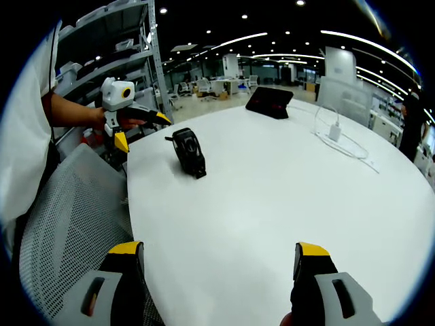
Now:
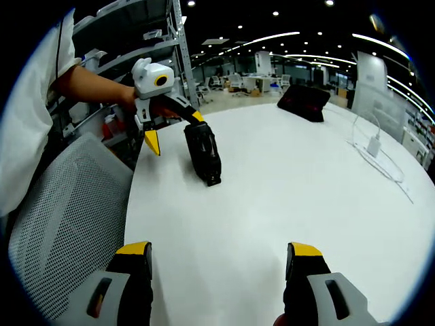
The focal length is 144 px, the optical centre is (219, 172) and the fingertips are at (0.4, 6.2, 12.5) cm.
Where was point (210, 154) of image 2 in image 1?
[196, 153]
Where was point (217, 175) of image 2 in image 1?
[202, 169]
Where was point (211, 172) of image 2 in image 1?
[197, 168]
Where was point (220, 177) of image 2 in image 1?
[205, 171]
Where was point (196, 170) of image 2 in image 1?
[184, 167]
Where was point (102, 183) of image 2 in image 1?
[99, 188]
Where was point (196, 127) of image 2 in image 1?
[183, 132]
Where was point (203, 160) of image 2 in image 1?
[190, 159]
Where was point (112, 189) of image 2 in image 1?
[109, 194]
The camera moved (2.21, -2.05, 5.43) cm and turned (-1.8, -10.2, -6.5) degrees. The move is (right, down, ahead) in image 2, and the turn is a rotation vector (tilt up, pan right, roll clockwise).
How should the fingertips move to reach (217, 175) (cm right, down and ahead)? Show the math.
In image 1: (202, 169)
Lens distortion: small
With the camera's turn undone = (202, 169) rotated by (1.8, 10.2, 6.5) degrees = (228, 164)
Parallax in x = 228 - 217 = 11 px
Pixels from centre = 228 - 219 = 9 px
Depth = (focal length · move right - pixels from centre · move ahead) / parallax = (144 · 2.21 - 9 · 5.43) / 11 = (318.24 - 48.87) / 11 = 269.37 / 11 = 24.5 cm
Right of the camera = (x - centre x) · depth / focal length = (217 - 219) · 24.5 / 144 = -0.3 cm
Down from the camera = (y - centre y) · depth / focal length = (175 - 172) · 24.5 / 144 = 0.5 cm
Offset = (right, down, depth) - fingertips = (-0.3, 0.5, 24.5) - (0.4, 6.2, 12.5) = (-0.7, -5.7, 12.0) cm
Would the fingertips close on that exact spot? no
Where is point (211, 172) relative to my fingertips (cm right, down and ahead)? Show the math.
In image 1: (197, 168)
Lens distortion: small
With the camera's turn undone = (197, 168) rotated by (1.8, 10.2, 6.5) degrees = (224, 163)
Parallax in x = 224 - 211 = 13 px
Pixels from centre = 224 - 219 = 5 px
Depth = (focal length · move right - pixels from centre · move ahead) / parallax = (144 · 2.21 - 5 · 5.43) / 13 = (318.24 - 27.15) / 13 = 291.09 / 13 = 22.4 cm
Right of the camera = (x - centre x) · depth / focal length = (211 - 219) · 22.4 / 144 = -1.2 cm
Down from the camera = (y - centre y) · depth / focal length = (172 - 172) · 22.4 / 144 = 0.0 cm
Offset = (right, down, depth) - fingertips = (-1.2, 0.0, 22.4) - (0.4, 6.2, 12.5) = (-1.6, -6.2, 9.9) cm
Would the fingertips close on that exact spot? no
